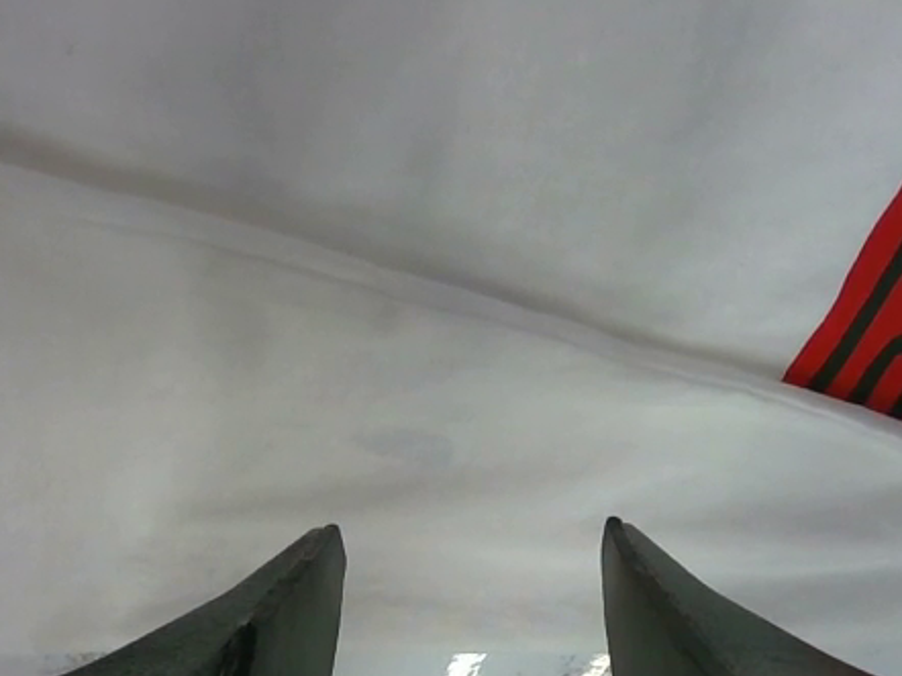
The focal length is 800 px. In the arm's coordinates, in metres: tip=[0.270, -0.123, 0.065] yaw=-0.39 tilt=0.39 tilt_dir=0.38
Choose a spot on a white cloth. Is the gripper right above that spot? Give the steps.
White cloth: at (101, 397)
Where the gripper would land: (403, 388)
Offset right in the picture ≈ -0.067 m
Offset up in the picture ≈ 0.009 m
Picture right, in the arm's axes = (cos(yaw), sin(yaw)) = (cos(-0.39), sin(-0.39)) = (0.925, -0.380)
Picture up, in the arm's axes = (-sin(yaw), cos(yaw)) = (0.380, 0.925)
Move = offset right × picture right + offset up × picture up = -0.067 × (0.925, -0.380) + 0.009 × (0.380, 0.925) = (-0.059, 0.034) m
New position = tip + move = (0.270, -0.123) + (-0.059, 0.034) = (0.211, -0.089) m
Length of the move = √((-0.059)² + 0.034²) = 0.068 m
Lined up (within 0.02 m)? 0.068 ≥ 0.02, so no
